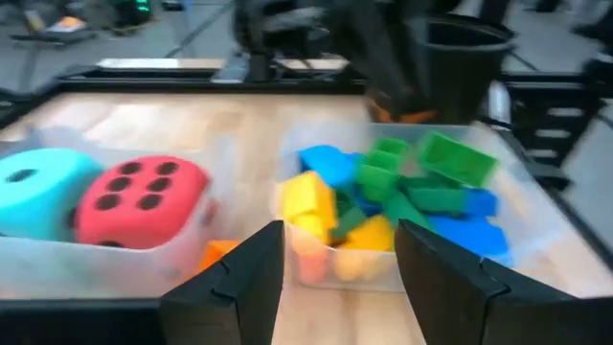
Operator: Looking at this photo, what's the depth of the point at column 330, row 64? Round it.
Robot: Approx. 0.60 meters
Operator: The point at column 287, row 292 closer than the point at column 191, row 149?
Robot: Yep
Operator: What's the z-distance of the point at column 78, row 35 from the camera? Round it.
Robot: Approx. 3.74 meters
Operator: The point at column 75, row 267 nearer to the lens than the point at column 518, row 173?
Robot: Yep
